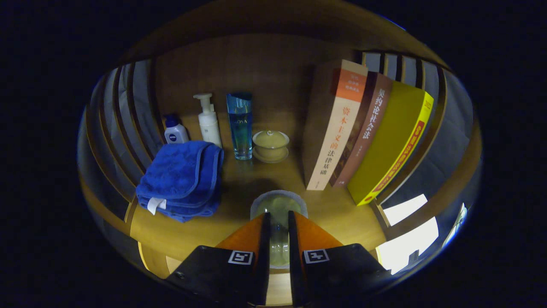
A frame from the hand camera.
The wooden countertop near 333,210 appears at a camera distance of 24 cm.
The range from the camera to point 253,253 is 6 cm.
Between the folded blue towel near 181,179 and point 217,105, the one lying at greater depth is point 217,105.
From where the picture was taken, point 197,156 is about 21 cm away.
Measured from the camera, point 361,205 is 25 cm away.
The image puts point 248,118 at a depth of 28 cm.
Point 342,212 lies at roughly 24 cm from the camera.
